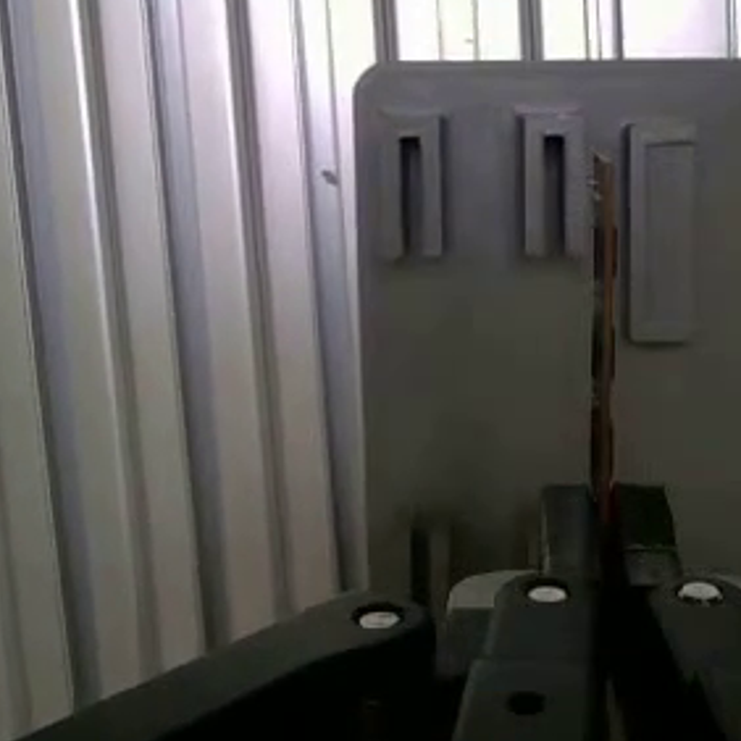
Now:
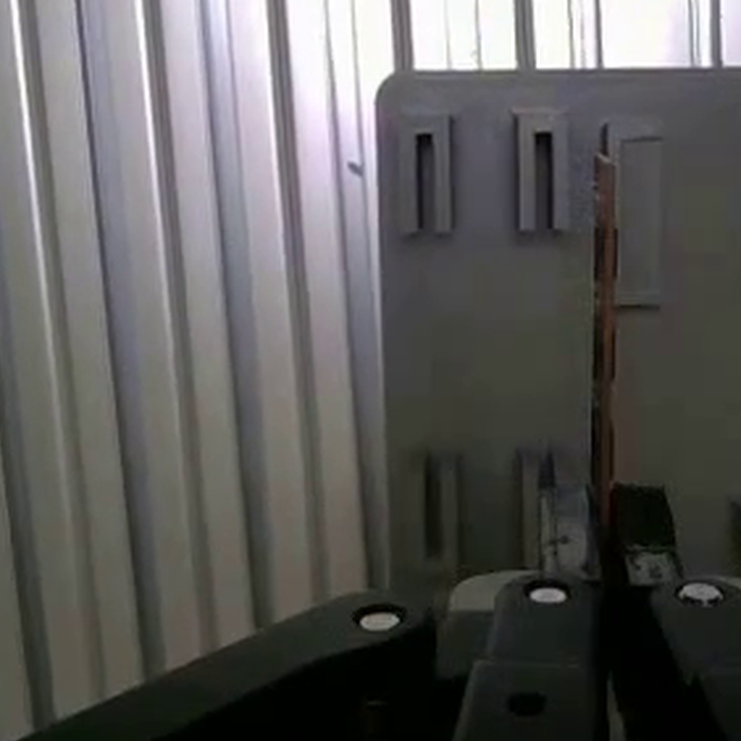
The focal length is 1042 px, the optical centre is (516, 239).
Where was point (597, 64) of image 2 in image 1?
[617, 54]
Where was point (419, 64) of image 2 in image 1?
[404, 53]
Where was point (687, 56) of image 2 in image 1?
[722, 45]
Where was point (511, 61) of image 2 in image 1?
[514, 50]
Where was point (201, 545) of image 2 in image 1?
[148, 619]
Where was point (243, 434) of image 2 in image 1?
[197, 490]
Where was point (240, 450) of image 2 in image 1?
[194, 508]
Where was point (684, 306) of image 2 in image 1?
[719, 341]
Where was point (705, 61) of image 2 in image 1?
out of view
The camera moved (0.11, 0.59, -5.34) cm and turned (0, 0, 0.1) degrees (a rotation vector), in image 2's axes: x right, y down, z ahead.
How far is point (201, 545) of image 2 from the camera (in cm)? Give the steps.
In image 1: (148, 619)
Lens distortion: small
Corrected for the turn = (148, 619) rotated by (0, 0, -0.1) degrees = (149, 620)
Parallax in y = 620 - 545 = 75 px
Pixels from centre = 620 - 239 = 381 px
Depth = (focal length · move down - pixels from centre · move ahead) / parallax = (1042 · 0.59 - 381 · (-5.34)) / 75 = (614.78 - (-2034.54)) / 75 = 2649.32 / 75 = 35.3 cm
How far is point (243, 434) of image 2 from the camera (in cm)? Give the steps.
In image 1: (197, 490)
Lens distortion: small
Corrected for the turn = (197, 490) rotated by (0, 0, -0.1) degrees = (197, 491)
Parallax in y = 491 - 434 = 57 px
Pixels from centre = 491 - 239 = 252 px
Depth = (focal length · move down - pixels from centre · move ahead) / parallax = (1042 · 0.59 - 252 · (-5.34)) / 57 = (614.78 - (-1345.68)) / 57 = 1960.46 / 57 = 34.4 cm
